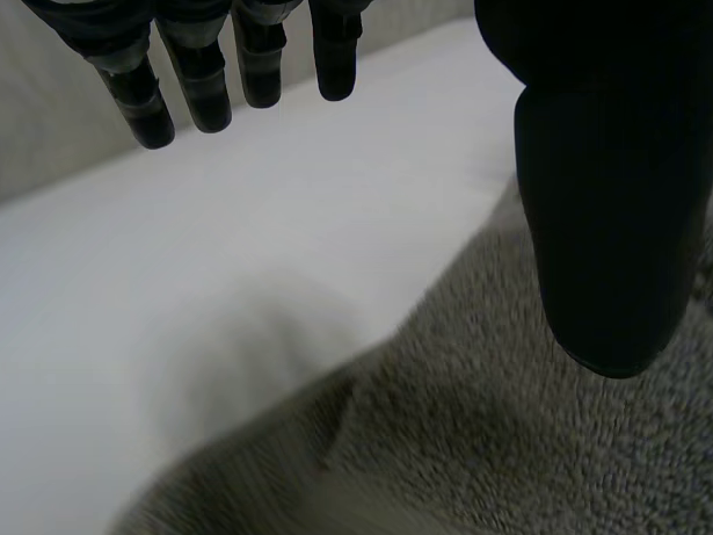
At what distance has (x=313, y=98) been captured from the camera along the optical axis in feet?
2.317

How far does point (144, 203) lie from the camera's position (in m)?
0.525

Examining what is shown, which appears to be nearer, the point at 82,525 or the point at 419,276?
the point at 82,525

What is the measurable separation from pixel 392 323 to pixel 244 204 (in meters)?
0.236

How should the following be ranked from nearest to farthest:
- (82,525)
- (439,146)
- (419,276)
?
(82,525), (419,276), (439,146)

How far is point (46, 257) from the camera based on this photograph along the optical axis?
46.4 cm

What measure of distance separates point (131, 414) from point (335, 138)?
0.417m

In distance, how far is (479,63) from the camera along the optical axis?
0.740 metres

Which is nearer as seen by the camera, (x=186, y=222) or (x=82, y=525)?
(x=82, y=525)

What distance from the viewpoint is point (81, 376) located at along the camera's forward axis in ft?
1.105

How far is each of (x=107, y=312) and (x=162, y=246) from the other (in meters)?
0.092

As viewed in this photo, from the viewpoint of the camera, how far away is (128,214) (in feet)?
1.677

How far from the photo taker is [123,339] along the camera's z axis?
1.191ft

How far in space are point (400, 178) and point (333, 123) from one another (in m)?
0.179

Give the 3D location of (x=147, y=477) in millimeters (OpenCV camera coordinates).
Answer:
(-129, 130, 277)

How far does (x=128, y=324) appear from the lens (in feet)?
1.231

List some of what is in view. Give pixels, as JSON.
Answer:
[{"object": "towel", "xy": [503, 432]}]

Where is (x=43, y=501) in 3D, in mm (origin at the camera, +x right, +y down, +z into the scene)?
(-188, 141, 268)
